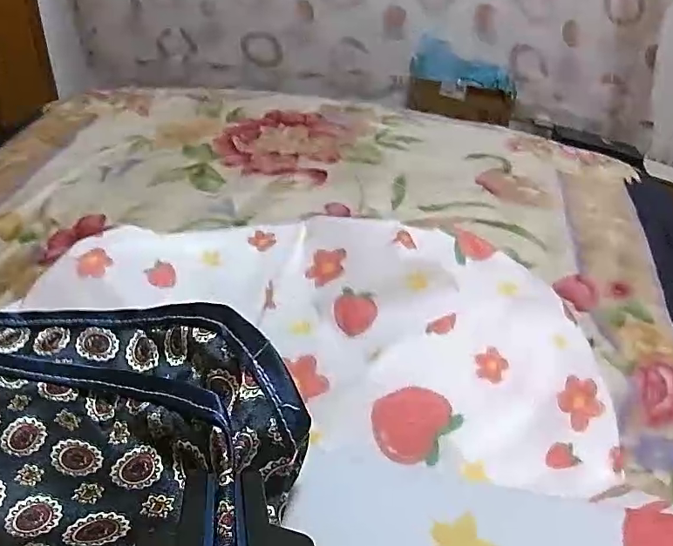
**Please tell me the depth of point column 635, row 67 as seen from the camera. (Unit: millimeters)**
1565

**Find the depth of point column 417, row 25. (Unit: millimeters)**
1707

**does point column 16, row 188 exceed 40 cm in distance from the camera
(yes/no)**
Yes

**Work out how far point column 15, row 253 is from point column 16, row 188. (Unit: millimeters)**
229

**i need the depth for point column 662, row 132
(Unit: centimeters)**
165.3

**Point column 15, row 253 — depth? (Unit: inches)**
29.9

